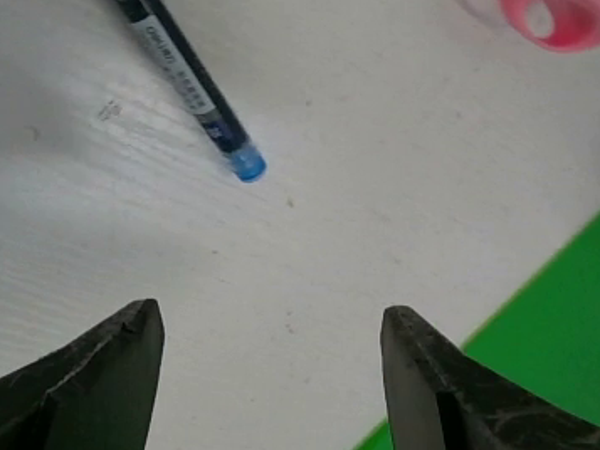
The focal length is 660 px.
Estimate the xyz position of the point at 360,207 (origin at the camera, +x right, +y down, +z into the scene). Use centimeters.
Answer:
(2.1, -0.6, 22.7)

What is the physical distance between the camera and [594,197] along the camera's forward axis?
27.9cm

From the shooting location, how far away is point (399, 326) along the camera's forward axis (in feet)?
0.42

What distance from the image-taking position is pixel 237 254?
0.709 ft

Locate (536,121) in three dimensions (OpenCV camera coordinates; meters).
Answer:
(0.086, -0.037, 0.240)

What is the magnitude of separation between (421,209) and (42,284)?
131mm

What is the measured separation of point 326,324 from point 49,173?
0.12 meters

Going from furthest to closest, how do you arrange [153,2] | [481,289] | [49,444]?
[481,289], [153,2], [49,444]

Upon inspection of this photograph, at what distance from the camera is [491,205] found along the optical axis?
0.25 m

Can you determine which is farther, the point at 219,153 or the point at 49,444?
the point at 219,153

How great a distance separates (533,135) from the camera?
0.24m

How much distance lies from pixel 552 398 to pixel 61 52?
0.32m

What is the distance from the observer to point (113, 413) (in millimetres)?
113

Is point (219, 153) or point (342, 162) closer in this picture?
point (219, 153)

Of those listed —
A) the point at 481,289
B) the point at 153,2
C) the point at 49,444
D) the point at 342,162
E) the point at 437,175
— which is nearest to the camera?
the point at 49,444

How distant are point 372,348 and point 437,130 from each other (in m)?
0.10

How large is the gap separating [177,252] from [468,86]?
0.11m

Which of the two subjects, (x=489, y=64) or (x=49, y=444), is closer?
(x=49, y=444)

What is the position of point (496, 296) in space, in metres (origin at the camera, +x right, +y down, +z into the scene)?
(0.086, 0.031, 0.290)

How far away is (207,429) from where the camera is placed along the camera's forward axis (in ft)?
0.85

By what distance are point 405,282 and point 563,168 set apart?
7.7 cm

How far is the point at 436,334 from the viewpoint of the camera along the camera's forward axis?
4.74 inches

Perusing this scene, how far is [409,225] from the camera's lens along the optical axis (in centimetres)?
24.2
